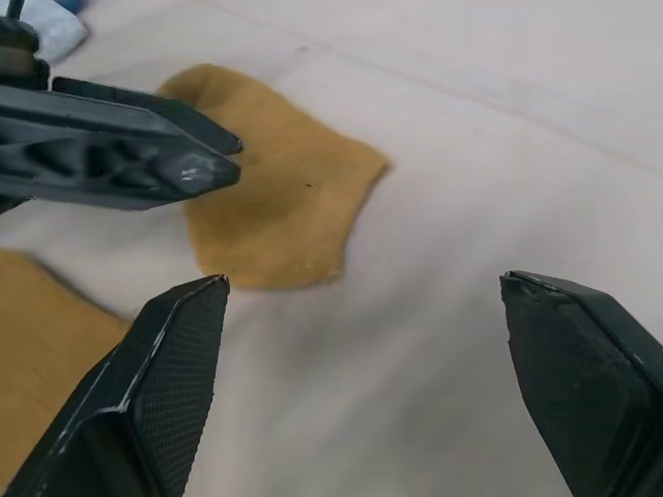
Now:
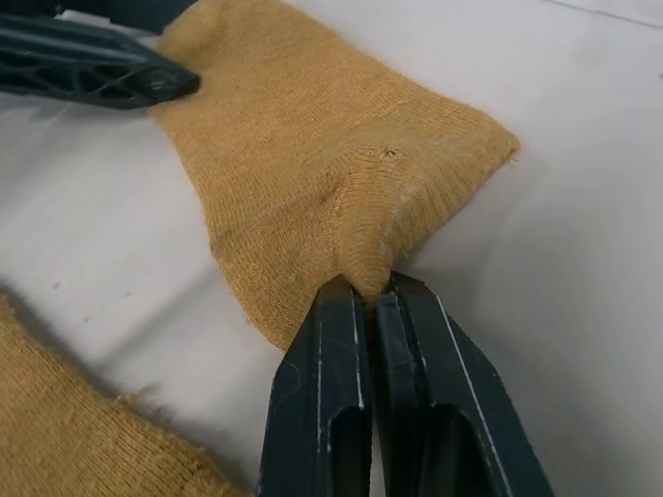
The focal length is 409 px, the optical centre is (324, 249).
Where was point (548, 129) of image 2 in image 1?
[402, 165]
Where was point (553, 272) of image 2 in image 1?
[392, 246]
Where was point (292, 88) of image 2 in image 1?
[246, 134]
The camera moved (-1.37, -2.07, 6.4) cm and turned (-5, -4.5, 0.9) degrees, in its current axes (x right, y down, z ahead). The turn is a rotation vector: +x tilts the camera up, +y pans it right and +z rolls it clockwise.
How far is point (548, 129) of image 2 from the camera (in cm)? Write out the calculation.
In image 1: (402, 165)
Lens distortion: small
Corrected for the turn = (402, 165) rotated by (5, 4.5, -0.9) degrees = (436, 124)
Shift in x = 436 − 548 = -112 px
Pixels from centre = 436 − 324 = 112 px
Depth = (focal length × move right − pixels from centre × move ahead) / shift = (409 × (-1.37) − 112 × 6.4) / (-112) = (-560.33 − 716.8) / (-112) = -1277.13 / (-112) = 11.4 cm
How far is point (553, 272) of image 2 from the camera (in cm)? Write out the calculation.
In image 1: (392, 246)
Lens distortion: small
Corrected for the turn = (392, 246) rotated by (5, 4.5, -0.9) degrees = (426, 208)
Shift in x = 426 − 553 = -127 px
Pixels from centre = 426 − 324 = 102 px
Depth = (focal length × move right − pixels from centre × move ahead) / shift = (409 × (-1.37) − 102 × 6.4) / (-127) = (-560.33 − 652.8) / (-127) = -1213.13 / (-127) = 9.6 cm
